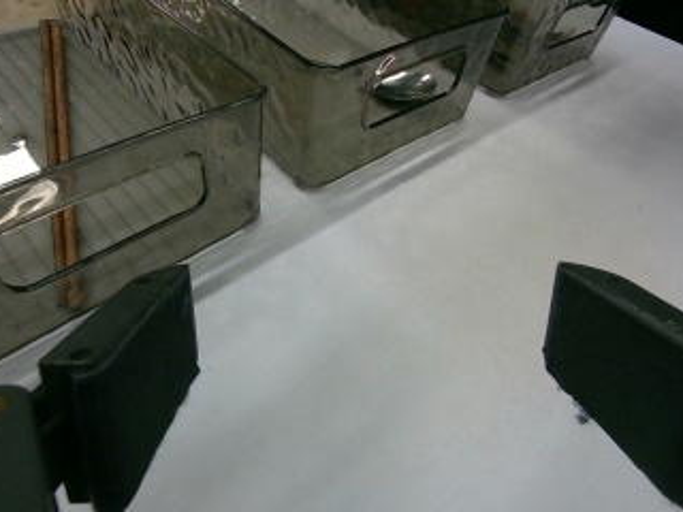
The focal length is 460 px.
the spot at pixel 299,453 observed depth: 175 mm
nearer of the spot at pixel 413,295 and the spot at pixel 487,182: the spot at pixel 413,295
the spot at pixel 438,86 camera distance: 306 mm
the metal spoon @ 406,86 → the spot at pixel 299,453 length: 249 mm
